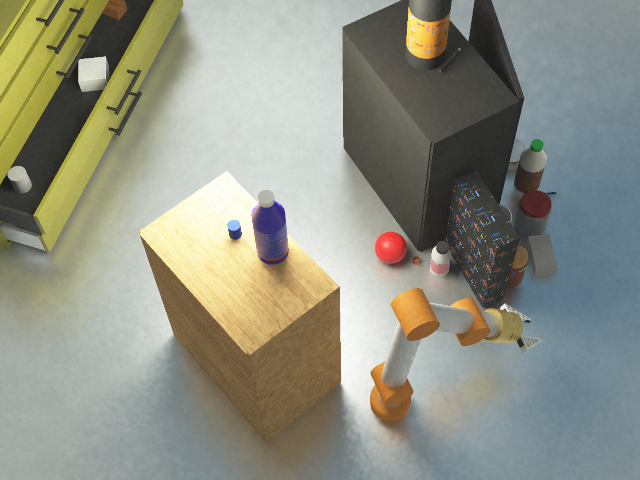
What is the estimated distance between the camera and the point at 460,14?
297.0 cm

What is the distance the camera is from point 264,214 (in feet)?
6.204

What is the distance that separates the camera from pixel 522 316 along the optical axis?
235.7 cm

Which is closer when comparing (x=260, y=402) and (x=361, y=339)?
(x=260, y=402)

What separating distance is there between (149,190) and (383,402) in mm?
850

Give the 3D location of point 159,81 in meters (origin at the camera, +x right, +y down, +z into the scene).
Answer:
(-0.445, -0.440, 2.872)

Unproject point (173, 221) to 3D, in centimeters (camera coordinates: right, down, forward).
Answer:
(-29.5, -3.7, 208.1)

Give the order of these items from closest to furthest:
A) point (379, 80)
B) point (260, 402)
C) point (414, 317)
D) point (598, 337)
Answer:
1. point (414, 317)
2. point (260, 402)
3. point (379, 80)
4. point (598, 337)

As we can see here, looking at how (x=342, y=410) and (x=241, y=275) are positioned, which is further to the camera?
(x=342, y=410)

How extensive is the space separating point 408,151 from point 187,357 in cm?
71.0

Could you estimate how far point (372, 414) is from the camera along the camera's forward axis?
236.1 cm

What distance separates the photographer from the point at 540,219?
2.521 meters

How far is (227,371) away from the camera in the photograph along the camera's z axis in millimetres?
2189

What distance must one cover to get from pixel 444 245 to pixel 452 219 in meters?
0.065

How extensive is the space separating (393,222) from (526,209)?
1.096ft

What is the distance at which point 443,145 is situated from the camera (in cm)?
220.6

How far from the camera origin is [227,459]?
7.597 ft
